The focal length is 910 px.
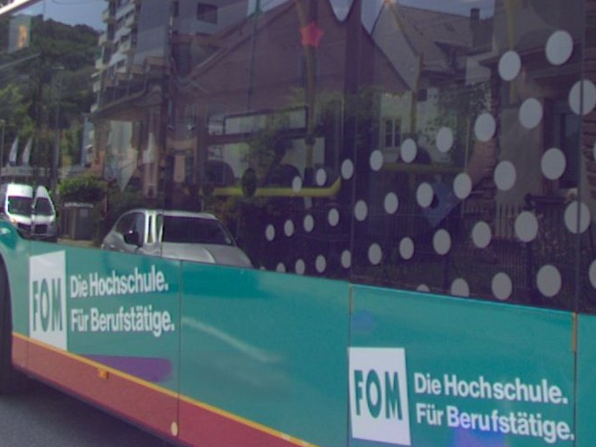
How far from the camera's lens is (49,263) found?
18.6 ft

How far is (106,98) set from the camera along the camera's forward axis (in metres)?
9.64

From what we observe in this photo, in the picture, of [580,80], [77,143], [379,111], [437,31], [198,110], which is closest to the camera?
[580,80]

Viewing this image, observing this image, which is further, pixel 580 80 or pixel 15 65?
pixel 15 65

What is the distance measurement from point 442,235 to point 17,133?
3243mm

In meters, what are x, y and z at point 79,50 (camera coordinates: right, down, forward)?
(-1.50, -1.17, 6.30)

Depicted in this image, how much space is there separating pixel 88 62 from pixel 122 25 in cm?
87

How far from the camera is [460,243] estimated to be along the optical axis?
19.1 ft

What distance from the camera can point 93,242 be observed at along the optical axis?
5174 mm

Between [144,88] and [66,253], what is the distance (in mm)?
4438

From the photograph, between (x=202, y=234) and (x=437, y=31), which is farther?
(x=437, y=31)

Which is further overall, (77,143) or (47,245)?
(77,143)

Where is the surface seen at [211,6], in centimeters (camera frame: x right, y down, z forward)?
(-47, -114, 489)

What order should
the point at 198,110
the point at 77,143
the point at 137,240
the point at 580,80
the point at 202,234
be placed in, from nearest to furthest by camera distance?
the point at 580,80, the point at 202,234, the point at 137,240, the point at 77,143, the point at 198,110

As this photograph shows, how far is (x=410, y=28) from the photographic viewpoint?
601 centimetres

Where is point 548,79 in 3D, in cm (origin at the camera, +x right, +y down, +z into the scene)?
(72, -40, 258)

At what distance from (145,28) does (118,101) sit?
4.43 metres

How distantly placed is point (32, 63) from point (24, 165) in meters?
0.78

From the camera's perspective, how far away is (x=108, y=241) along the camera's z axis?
5.00m

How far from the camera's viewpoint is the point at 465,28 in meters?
5.81

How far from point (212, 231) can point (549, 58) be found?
1736 millimetres

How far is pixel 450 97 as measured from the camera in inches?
115

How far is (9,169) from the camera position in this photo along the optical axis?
22.5ft
